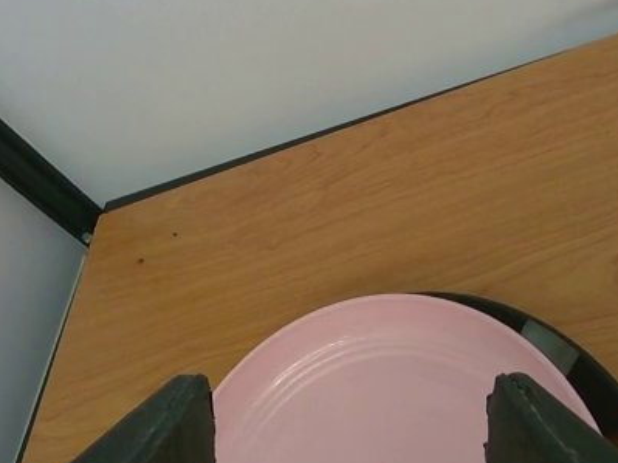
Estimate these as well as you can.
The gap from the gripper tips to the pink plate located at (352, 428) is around 21.0 centimetres.
